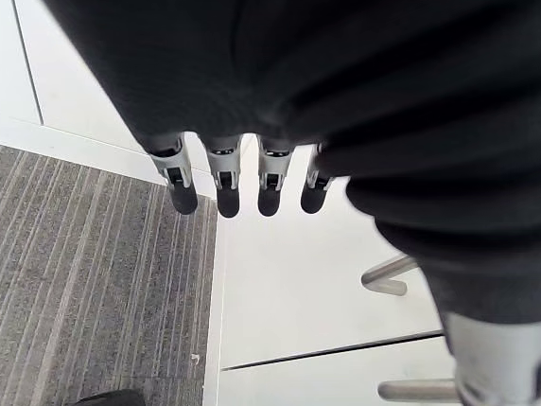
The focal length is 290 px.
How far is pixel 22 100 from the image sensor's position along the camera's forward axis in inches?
18.99

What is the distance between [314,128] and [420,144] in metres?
0.024

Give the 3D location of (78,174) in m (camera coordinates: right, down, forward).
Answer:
(-0.433, -0.063, 0.631)

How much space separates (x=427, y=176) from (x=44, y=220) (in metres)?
0.698

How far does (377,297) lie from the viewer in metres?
0.183

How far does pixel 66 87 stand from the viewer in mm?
460

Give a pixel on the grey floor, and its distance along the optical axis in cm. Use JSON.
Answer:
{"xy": [70, 282], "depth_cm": 52.7}

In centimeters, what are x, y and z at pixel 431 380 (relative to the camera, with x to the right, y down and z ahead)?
(6.8, 7.5, 11.8)

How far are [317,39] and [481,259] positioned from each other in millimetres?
56

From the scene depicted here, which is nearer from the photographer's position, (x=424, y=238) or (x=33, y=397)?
(x=424, y=238)

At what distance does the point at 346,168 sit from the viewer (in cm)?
7.3

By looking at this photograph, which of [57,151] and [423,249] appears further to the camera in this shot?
[57,151]

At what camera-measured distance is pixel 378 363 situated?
0.167 meters

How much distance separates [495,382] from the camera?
3.18 inches

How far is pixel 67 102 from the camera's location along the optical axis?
19.13 inches

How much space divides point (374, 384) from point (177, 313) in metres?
0.501

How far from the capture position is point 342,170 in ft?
0.246

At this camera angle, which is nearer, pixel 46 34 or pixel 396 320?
pixel 396 320
